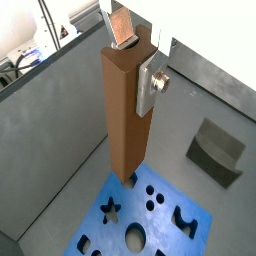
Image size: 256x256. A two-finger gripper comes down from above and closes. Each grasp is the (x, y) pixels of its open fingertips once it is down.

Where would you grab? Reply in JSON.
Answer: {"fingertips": [[211, 178], [219, 159]]}

